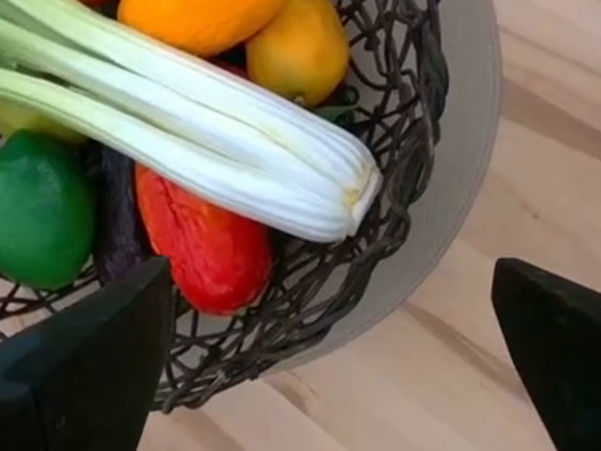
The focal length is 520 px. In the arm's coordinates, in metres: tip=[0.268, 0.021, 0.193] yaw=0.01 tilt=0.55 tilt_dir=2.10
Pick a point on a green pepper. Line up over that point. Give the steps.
Green pepper: pixel (32, 209)
Spot straight below the gripper: (413, 261)
Error right in the picture ≈ -0.187 m
Error up in the picture ≈ 0.027 m
Picture right, in the arm's axes = (cos(yaw), sin(yaw)) = (cos(0.01), sin(0.01)) = (1.000, 0.010)
Picture up, in the arm's axes = (-sin(yaw), cos(yaw)) = (-0.010, 1.000)
Move = error right · picture right + error up · picture up = -0.187 · (1.000, 0.010) + 0.027 · (-0.010, 1.000) = (-0.187, 0.025) m
Target = tip + move = (0.268, 0.021) + (-0.187, 0.025) = (0.081, 0.046) m
Distance to move = √((-0.187)² + 0.025²) = 0.189 m
Lined up to begin with (within 0.02 m)? 0.189 ≥ 0.02, so no
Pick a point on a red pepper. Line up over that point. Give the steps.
Red pepper: pixel (204, 247)
Spot straight below the gripper: (413, 261)
Error right in the picture ≈ -0.093 m
Error up in the picture ≈ 0.007 m
Picture right, in the arm's axes = (cos(yaw), sin(yaw)) = (cos(0.01), sin(0.01)) = (1.000, 0.010)
Picture up, in the arm's axes = (-sin(yaw), cos(yaw)) = (-0.010, 1.000)
Move = error right · picture right + error up · picture up = -0.093 · (1.000, 0.010) + 0.007 · (-0.010, 1.000) = (-0.093, 0.006) m
Target = tip + move = (0.268, 0.021) + (-0.093, 0.006) = (0.175, 0.027) m
Distance to move = √((-0.093)² + 0.006²) = 0.093 m
Lined up to begin with (within 0.02 m)? 0.093 ≥ 0.02, so no
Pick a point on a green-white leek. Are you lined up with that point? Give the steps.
Green-white leek: pixel (154, 89)
Spot straight below the gripper: (413, 261)
Error right in the picture ≈ -0.110 m
Error up in the picture ≈ 0.081 m
Picture right, in the arm's axes = (cos(yaw), sin(yaw)) = (cos(0.01), sin(0.01)) = (1.000, 0.010)
Picture up, in the arm's axes = (-sin(yaw), cos(yaw)) = (-0.010, 1.000)
Move = error right · picture right + error up · picture up = -0.110 · (1.000, 0.010) + 0.081 · (-0.010, 1.000) = (-0.111, 0.080) m
Target = tip + move = (0.268, 0.021) + (-0.111, 0.080) = (0.157, 0.101) m
Distance to move = √((-0.111)² + 0.080²) = 0.137 m
Lined up (within 0.02 m)? 0.137 ≥ 0.02, so no
